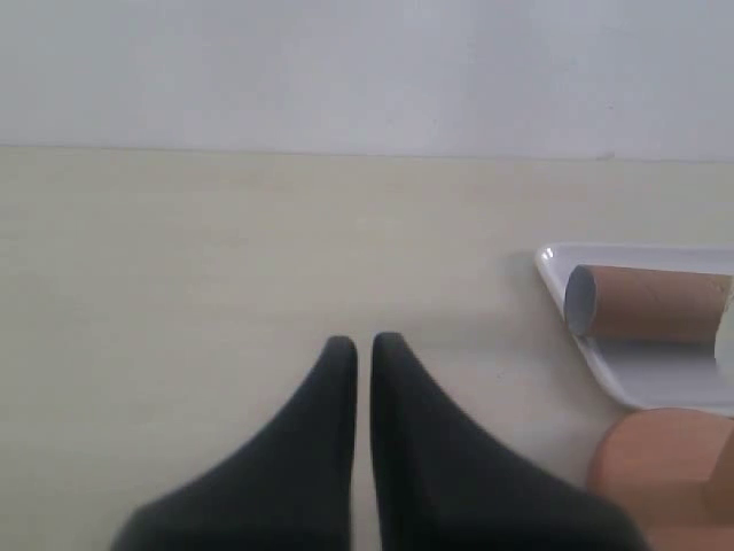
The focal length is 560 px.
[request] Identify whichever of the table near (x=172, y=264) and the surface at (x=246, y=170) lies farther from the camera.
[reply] the surface at (x=246, y=170)
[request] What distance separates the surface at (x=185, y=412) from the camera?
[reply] 34.3 cm
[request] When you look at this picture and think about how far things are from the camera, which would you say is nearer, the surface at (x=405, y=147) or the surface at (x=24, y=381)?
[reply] the surface at (x=24, y=381)
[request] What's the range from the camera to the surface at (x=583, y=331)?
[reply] 40.2 cm
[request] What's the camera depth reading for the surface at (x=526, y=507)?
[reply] 5.6 cm
